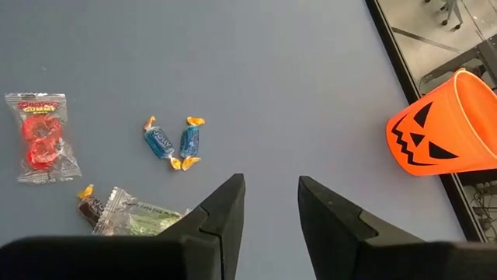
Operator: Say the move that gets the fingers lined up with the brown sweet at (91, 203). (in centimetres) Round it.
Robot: 14 left, 6 down
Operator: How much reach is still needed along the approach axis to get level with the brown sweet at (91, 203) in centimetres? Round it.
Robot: 7
